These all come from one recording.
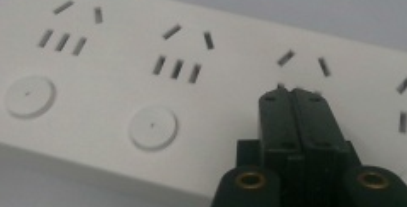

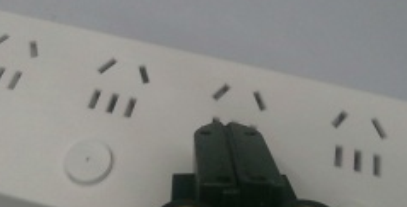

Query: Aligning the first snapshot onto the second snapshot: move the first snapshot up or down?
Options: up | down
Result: down
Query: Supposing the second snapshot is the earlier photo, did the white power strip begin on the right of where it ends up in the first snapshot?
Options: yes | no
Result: no
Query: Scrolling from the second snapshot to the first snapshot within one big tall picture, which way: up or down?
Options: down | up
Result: down
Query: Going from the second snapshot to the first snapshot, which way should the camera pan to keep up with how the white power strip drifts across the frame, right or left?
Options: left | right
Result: right
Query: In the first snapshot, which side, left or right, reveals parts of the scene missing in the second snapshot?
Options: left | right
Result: left
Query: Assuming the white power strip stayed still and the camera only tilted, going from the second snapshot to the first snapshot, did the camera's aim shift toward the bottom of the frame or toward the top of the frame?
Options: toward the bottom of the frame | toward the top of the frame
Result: toward the bottom of the frame
